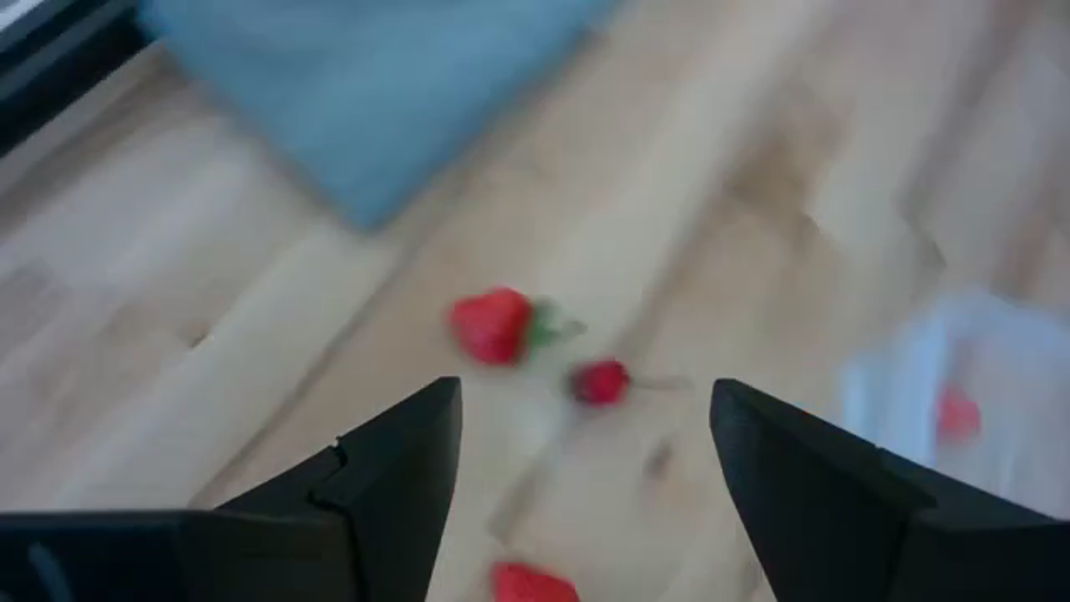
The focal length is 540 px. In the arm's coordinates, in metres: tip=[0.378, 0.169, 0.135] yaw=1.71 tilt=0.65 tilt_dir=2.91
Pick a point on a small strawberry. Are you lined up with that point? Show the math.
Small strawberry: at (494, 323)
Going straight down, the gripper lands at: (486, 424)
Offset right in the image ≈ -0.002 m
Offset up in the image ≈ 0.038 m
Image right, in the arm's axes = (cos(yaw), sin(yaw)) = (cos(1.71), sin(1.71)) = (-0.139, 0.990)
Image up, in the arm's axes = (-sin(yaw), cos(yaw)) = (-0.990, -0.139)
Move = offset right × image right + offset up × image up = -0.002 × (-0.139, 0.990) + 0.038 × (-0.990, -0.139) = (-0.037, -0.007) m
New position = tip + move = (0.378, 0.169) + (-0.037, -0.007) = (0.341, 0.162) m
Length of the move = √((-0.037)² + (-0.007)²) = 0.038 m
Lined up (within 0.02 m)? 0.038 ≥ 0.02, so no
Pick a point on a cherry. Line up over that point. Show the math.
Cherry: at (601, 383)
Going straight down, the gripper lands at: (486, 424)
Offset right in the image ≈ 0.046 m
Offset up in the image ≈ 0.017 m
Image right, in the arm's axes = (cos(yaw), sin(yaw)) = (cos(1.71), sin(1.71)) = (-0.139, 0.990)
Image up, in the arm's axes = (-sin(yaw), cos(yaw)) = (-0.990, -0.139)
Move = offset right × image right + offset up × image up = 0.046 × (-0.139, 0.990) + 0.017 × (-0.990, -0.139) = (-0.023, 0.043) m
New position = tip + move = (0.378, 0.169) + (-0.023, 0.043) = (0.355, 0.212) m
Length of the move = √((-0.023)² + 0.043²) = 0.049 m
Lined up to begin with (within 0.02 m)? 0.049 ≥ 0.02, so no
